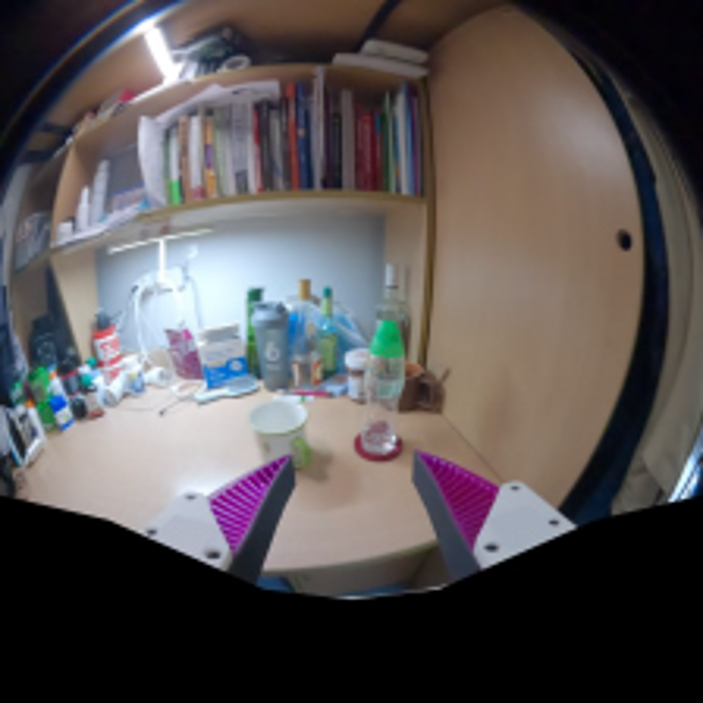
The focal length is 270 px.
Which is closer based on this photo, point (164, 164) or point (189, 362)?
point (164, 164)

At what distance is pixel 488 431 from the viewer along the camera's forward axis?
1.428 ft

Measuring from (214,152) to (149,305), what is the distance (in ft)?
1.991

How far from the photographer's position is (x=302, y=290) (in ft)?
1.999

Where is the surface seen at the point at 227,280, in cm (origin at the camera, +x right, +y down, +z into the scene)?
(-41.0, -22.9, 82.1)

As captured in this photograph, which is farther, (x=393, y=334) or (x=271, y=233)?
(x=271, y=233)

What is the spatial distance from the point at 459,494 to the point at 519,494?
0.027 m

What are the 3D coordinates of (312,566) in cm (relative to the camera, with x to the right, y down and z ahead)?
(-4.9, 26.8, 25.7)

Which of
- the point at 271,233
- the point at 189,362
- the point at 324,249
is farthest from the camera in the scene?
the point at 324,249

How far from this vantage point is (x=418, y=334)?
638 mm

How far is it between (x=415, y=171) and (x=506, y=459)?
59.6 cm

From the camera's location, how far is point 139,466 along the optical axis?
1.192 feet

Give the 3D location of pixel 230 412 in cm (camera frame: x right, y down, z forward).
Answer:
(-27.6, 14.3, 57.4)

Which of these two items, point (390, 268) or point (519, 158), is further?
point (390, 268)

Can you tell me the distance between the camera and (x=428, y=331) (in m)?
0.628

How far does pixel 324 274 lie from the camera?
2.959 feet

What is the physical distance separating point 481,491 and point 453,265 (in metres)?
0.487

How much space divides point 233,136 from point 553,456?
82.2cm

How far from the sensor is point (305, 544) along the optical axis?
290 mm

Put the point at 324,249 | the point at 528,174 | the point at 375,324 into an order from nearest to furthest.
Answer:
1. the point at 528,174
2. the point at 324,249
3. the point at 375,324

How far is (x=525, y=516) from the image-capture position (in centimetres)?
7.0

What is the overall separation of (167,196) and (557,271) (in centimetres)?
72.8

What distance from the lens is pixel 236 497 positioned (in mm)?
99
